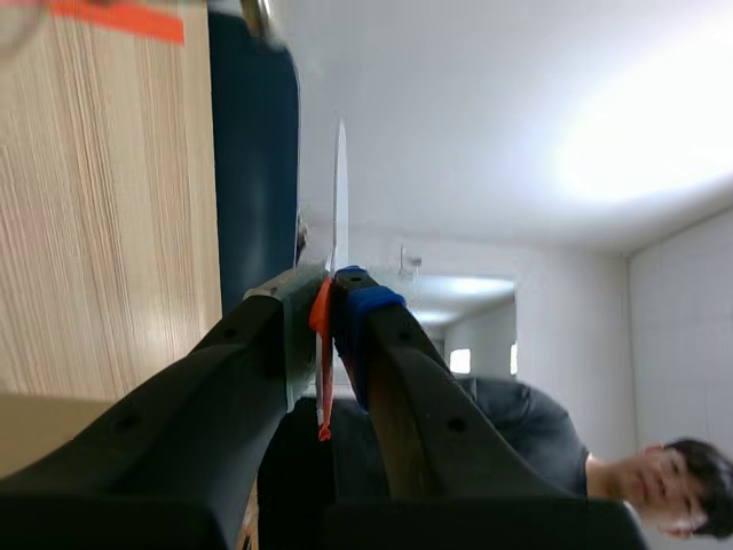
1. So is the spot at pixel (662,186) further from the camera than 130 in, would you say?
No
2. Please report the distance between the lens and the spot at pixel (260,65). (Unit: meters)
0.495 m
